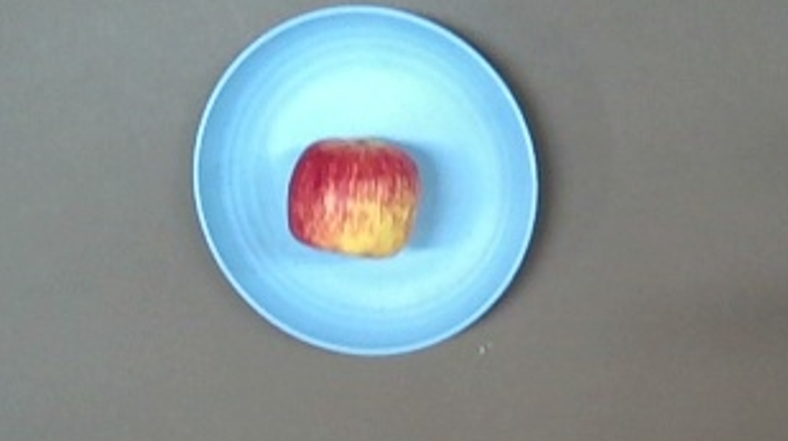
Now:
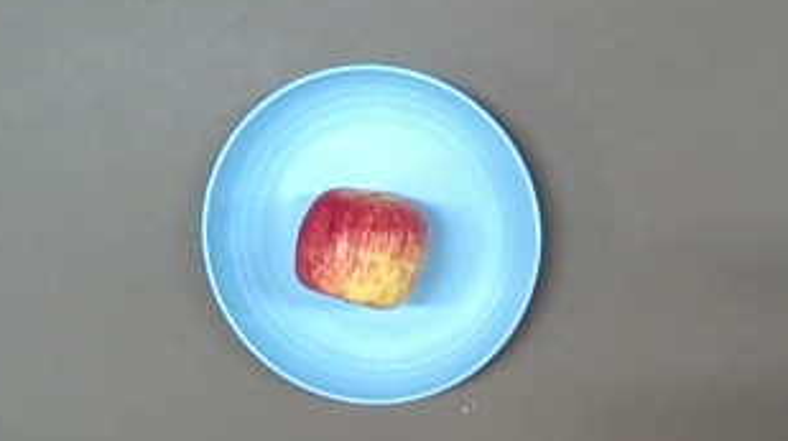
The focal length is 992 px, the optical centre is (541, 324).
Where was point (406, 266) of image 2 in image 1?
[398, 212]
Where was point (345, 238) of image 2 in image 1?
[332, 190]
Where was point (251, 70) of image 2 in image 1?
[223, 26]
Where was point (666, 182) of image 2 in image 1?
[663, 94]
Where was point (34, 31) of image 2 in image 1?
[4, 12]
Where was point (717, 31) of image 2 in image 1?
out of view
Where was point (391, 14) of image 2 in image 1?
out of view
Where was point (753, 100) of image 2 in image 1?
out of view
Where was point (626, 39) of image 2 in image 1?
out of view
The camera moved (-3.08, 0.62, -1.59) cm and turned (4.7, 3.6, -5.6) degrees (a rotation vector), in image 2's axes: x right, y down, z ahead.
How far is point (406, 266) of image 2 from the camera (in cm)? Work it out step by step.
Same point in image 1: (398, 212)
Lens distortion: small
Corrected for the turn = (398, 212) rotated by (-4.7, -3.6, 5.6) degrees = (343, 276)
Parallax in x = 343 - 406 = -63 px
Pixels from centre = 343 - 541 = -198 px
Depth = (focal length * move right - pixels from centre * move ahead) / parallax = (992 * (-3.08) - (-198) * (-1.59)) / (-63) = (-3055.36 - 314.82) / (-63) = -3370.18 / (-63) = 53.5 cm
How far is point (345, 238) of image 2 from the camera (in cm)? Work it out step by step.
Same point in image 1: (332, 190)
Lens distortion: small
Corrected for the turn = (332, 190) rotated by (-4.7, -3.6, 5.6) degrees = (278, 248)
Parallax in x = 278 - 345 = -67 px
Pixels from centre = 278 - 541 = -263 px
Depth = (focal length * move right - pixels from centre * move ahead) / parallax = (992 * (-3.08) - (-263) * (-1.59)) / (-67) = (-3055.36 - 418.17) / (-67) = -3473.53 / (-67) = 51.8 cm
